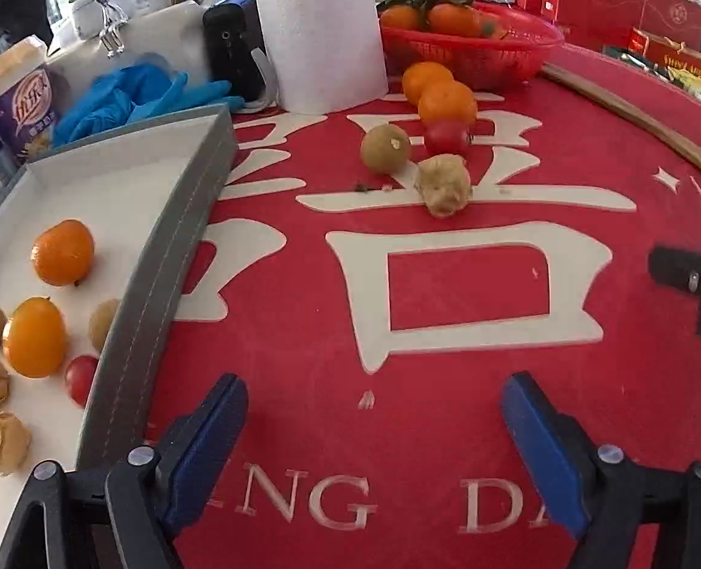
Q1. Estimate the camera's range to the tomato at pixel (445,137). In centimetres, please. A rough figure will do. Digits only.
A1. 18

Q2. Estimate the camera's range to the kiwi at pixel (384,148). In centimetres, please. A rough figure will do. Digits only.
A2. 17

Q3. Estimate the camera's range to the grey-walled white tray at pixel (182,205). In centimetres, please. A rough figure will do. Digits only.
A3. 16

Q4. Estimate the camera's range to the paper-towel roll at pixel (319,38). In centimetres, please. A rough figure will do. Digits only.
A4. 20

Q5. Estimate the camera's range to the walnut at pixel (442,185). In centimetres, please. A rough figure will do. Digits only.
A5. 15

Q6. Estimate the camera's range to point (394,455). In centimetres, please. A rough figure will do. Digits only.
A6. 11

